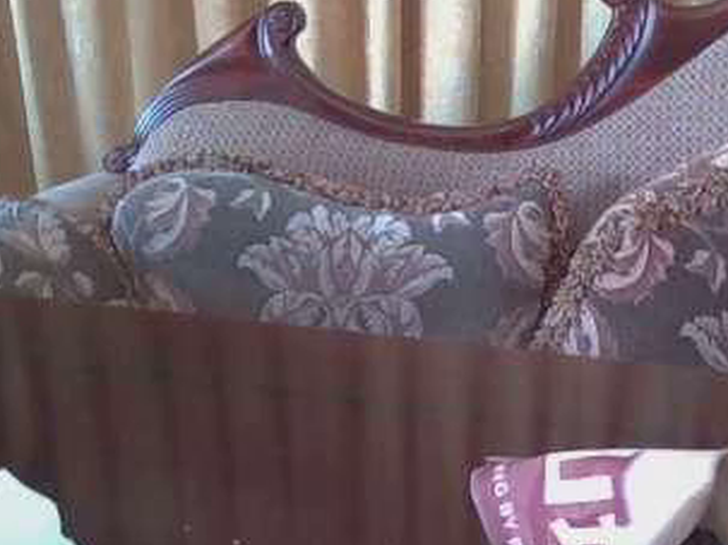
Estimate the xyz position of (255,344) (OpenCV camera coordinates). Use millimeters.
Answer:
(-48, 34, 446)

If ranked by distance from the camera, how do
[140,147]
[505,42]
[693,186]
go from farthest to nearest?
[505,42]
[140,147]
[693,186]

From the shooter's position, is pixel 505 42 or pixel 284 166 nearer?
pixel 284 166

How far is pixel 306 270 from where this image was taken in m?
1.44

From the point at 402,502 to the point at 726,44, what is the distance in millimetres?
1331

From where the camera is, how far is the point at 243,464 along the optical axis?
13.38 inches

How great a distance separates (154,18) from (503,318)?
1347mm

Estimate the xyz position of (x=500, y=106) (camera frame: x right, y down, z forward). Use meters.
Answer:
(0.312, -0.369, 2.131)

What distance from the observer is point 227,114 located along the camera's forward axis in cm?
167.8

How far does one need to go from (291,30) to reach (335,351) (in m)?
1.34

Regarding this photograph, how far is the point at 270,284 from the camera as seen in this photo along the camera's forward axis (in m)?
1.45

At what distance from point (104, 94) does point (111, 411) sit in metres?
2.17

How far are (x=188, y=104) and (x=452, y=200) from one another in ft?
1.79

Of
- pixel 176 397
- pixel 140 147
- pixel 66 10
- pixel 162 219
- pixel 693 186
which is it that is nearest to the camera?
pixel 176 397

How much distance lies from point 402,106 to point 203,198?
82.5 centimetres

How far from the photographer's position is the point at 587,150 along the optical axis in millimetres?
1522

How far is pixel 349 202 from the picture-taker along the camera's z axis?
1.48 m

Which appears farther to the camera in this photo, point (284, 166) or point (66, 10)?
point (66, 10)

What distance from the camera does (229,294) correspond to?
146.0 centimetres

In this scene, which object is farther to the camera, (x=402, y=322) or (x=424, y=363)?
(x=402, y=322)

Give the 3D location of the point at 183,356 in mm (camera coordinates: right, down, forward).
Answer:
(-79, 39, 436)

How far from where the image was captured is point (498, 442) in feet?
1.15

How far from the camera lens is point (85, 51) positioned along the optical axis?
7.918 ft
